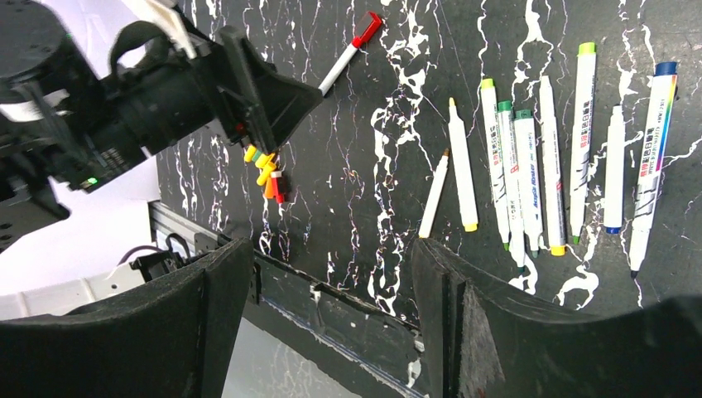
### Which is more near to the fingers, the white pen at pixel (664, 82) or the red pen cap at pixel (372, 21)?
The white pen

